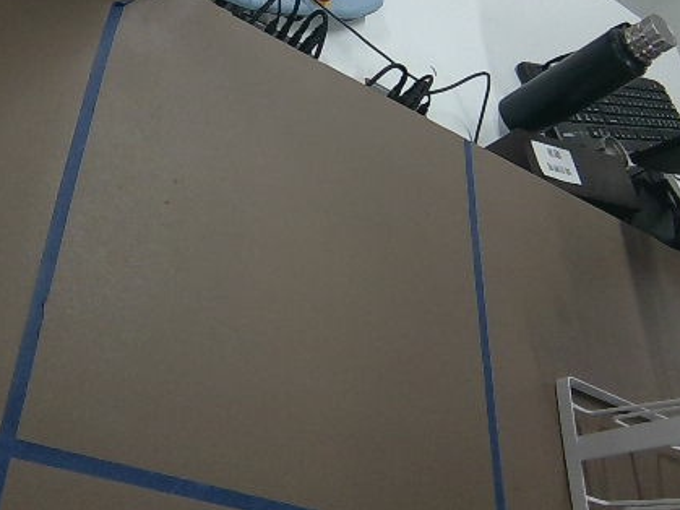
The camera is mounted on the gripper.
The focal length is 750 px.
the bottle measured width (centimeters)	6.6
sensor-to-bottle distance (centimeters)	92.6
